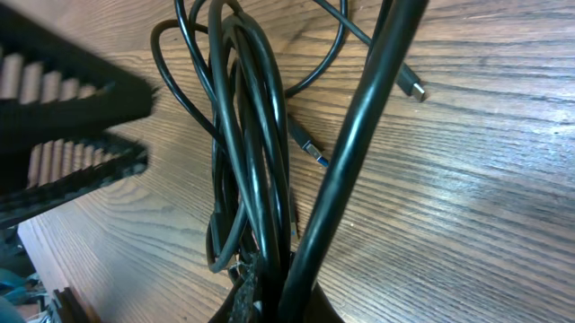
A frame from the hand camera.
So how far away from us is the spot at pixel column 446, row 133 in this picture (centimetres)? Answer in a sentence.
In camera coordinates, the spot at pixel column 446, row 133 has a depth of 14.3 cm.

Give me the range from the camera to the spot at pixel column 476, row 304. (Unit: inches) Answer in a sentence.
The distance from the camera to the spot at pixel column 476, row 304 is 5.1 in.

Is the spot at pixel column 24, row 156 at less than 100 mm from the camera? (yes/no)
no

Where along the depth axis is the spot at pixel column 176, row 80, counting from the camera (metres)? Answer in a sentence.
Relative to the camera, the spot at pixel column 176, row 80 sits at a depth of 0.307 m.

